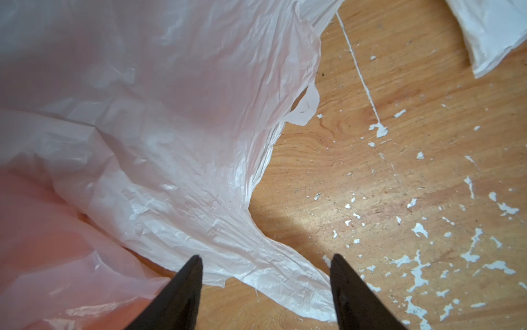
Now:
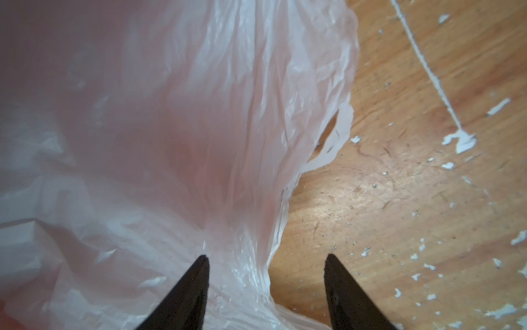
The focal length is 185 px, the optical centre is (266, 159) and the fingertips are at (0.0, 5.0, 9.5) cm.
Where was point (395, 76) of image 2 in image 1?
[346, 82]
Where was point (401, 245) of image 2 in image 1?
[340, 196]
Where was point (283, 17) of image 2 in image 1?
[288, 34]
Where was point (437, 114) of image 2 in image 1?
[367, 110]
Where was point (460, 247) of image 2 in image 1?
[376, 204]
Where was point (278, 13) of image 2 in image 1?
[286, 31]
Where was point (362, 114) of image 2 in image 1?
[325, 101]
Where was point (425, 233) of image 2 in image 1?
[355, 189]
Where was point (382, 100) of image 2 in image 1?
[337, 95]
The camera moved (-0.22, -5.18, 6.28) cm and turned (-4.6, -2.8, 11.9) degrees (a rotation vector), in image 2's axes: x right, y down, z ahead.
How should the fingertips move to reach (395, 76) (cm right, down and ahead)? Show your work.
In image 1: (346, 82)
Lens distortion: small
With the camera's turn undone = (346, 82) rotated by (4.6, 2.8, -11.9) degrees = (340, 45)
Shift in x = 340 - 395 = -55 px
Pixels from centre = 340 - 266 = 74 px
Depth = (focal length · move right - pixels from centre · move ahead) / shift = (185 · (-0.22) - 74 · 6.28) / (-55) = (-40.7 - 464.72) / (-55) = -505.42 / (-55) = 9.2 cm
Right of the camera ≈ 6.4 cm
Down from the camera ≈ -3.9 cm
From the fingertips = (right, down, depth) - fingertips = (6.4, -3.9, 9.2) - (0.0, 5.0, 9.5) = (6.4, -8.9, -0.3) cm
Would the fingertips close on that exact spot? no
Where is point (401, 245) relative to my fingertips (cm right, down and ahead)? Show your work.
In image 1: (340, 196)
Lens distortion: small
With the camera's turn undone = (340, 196) rotated by (4.6, 2.8, -11.9) degrees = (355, 164)
Shift in y = 164 - 245 = -81 px
Pixels from centre = 164 - 159 = 5 px
Depth = (focal length · move down - pixels from centre · move ahead) / shift = (185 · (-5.18) - 5 · 6.28) / (-81) = (-958.3 - 31.4) / (-81) = -989.7 / (-81) = 12.2 cm
Right of the camera ≈ 8.9 cm
Down from the camera ≈ 5.3 cm
From the fingertips = (right, down, depth) - fingertips = (8.9, 5.3, 12.2) - (0.0, 5.0, 9.5) = (8.9, 0.3, 2.7) cm
Would the fingertips close on that exact spot? no
